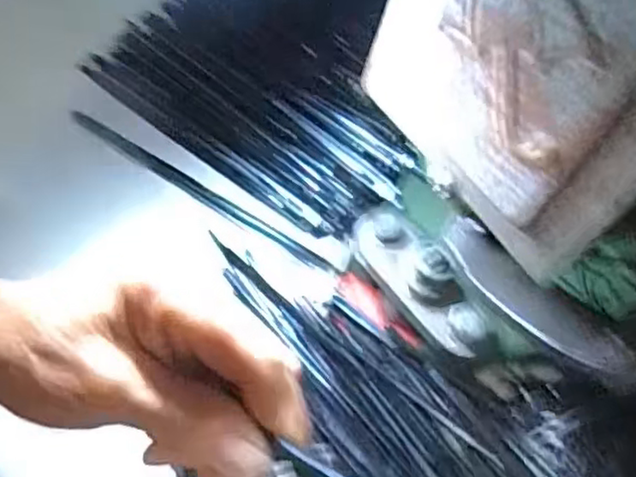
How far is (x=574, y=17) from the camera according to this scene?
0.505ft

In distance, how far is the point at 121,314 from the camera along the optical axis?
19.7cm

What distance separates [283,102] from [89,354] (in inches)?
9.06

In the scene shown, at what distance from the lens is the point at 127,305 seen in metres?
0.196

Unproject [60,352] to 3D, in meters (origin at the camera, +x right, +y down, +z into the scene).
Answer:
(-0.074, 0.032, 0.194)

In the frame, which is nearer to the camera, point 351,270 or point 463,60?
point 463,60

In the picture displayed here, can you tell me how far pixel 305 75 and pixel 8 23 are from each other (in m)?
0.207

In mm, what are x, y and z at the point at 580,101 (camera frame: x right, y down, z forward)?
(62, -33, 163)

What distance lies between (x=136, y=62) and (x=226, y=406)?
10.76 inches

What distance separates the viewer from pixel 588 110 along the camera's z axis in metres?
0.162

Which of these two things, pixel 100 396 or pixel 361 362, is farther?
pixel 361 362

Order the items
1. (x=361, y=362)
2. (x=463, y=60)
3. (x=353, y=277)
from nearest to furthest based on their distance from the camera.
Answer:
1. (x=463, y=60)
2. (x=361, y=362)
3. (x=353, y=277)

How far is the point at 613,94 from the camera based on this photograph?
0.507 feet

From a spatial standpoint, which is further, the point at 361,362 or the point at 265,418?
the point at 361,362

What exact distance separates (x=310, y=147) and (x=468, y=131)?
7.62 inches

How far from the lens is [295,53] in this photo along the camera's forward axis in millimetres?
391

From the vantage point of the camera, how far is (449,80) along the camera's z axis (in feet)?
0.649

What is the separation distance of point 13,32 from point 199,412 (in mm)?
332

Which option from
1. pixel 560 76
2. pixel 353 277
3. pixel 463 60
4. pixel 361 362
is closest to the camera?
pixel 560 76

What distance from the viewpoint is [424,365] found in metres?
0.338

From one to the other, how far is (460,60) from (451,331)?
166 millimetres

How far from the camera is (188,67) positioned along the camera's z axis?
1.331 feet

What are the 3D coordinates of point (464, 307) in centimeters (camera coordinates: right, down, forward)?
(6.7, 3.1, 32.3)
